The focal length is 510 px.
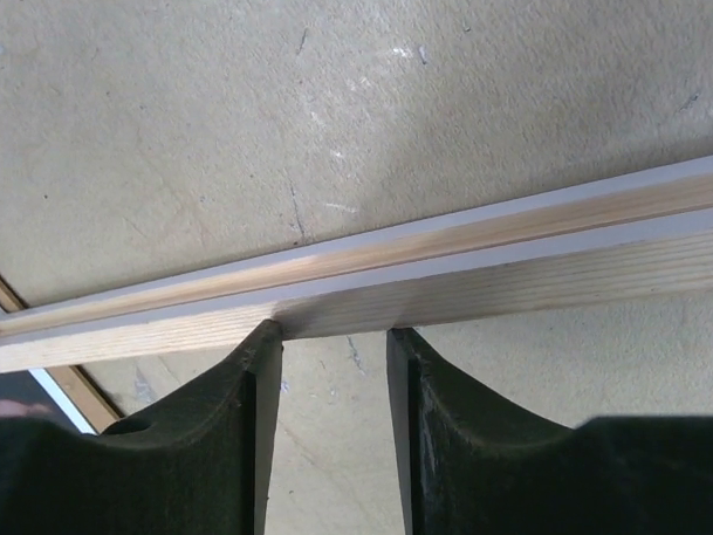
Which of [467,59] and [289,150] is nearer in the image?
[467,59]

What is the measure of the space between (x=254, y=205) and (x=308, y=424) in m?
0.106

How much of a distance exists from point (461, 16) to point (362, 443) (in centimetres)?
16.5

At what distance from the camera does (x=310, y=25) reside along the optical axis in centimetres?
12.2

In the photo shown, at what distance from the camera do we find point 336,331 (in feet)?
0.499

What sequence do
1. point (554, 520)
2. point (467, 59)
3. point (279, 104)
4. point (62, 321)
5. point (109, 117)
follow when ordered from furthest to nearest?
point (62, 321) > point (109, 117) > point (279, 104) > point (467, 59) > point (554, 520)

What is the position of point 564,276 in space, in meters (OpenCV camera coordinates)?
(0.048, 0.002, 0.120)

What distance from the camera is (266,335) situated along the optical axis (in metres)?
0.126

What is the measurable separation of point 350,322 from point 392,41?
0.075 metres

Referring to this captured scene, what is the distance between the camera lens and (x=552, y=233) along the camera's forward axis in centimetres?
12.3

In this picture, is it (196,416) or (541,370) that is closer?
(196,416)

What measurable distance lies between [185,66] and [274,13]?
0.105 ft

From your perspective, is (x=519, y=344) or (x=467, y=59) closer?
(x=467, y=59)

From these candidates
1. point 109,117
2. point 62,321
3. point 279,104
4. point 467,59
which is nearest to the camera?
point 467,59

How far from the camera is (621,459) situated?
0.032 m

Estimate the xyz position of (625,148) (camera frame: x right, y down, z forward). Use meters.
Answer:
(0.060, -0.027, 0.116)

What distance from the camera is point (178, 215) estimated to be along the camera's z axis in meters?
0.172

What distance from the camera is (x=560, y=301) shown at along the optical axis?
12.4 cm

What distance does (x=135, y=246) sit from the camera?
0.187 meters

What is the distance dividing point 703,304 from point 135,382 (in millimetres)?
231

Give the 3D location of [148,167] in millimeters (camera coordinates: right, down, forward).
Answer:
(-68, -32, 164)

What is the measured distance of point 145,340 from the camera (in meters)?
0.184

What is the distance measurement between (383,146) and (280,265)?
5.1cm
